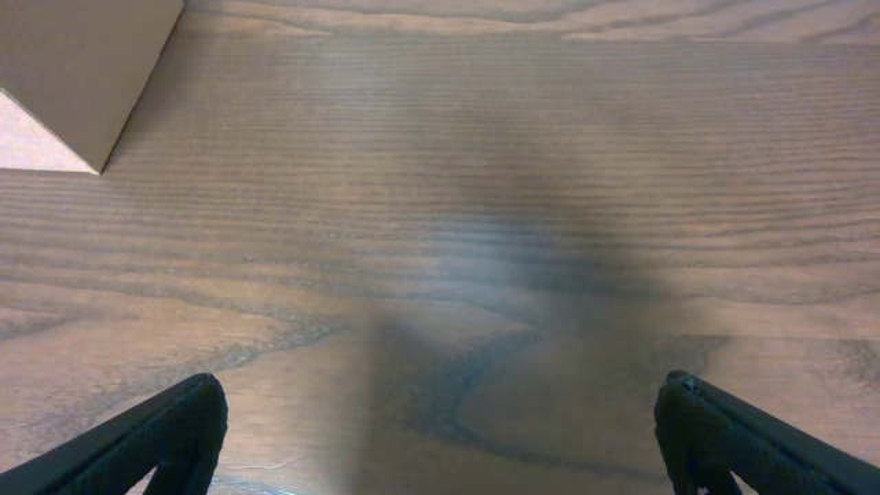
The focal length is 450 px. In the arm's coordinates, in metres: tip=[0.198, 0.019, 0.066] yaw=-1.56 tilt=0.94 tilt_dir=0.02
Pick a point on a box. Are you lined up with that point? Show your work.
Box: pixel (80, 46)
Where the gripper would land if lowered vertically: (438, 444)
Offset right in the image ≈ -0.164 m
Offset up in the image ≈ 0.162 m
Image right, in the arm's axes = (cos(yaw), sin(yaw)) = (cos(-1.56), sin(-1.56)) = (0.011, -1.000)
Image up, in the arm's axes = (-sin(yaw), cos(yaw)) = (1.000, 0.011)
Move = offset right × image right + offset up × image up = -0.164 × (0.011, -1.000) + 0.162 × (1.000, 0.011) = (0.160, 0.166) m
New position = tip + move = (0.198, 0.019) + (0.160, 0.166) = (0.358, 0.185) m
Length of the move = √(0.160² + 0.166²) = 0.231 m
Lined up (within 0.02 m)? 0.231 ≥ 0.02, so no
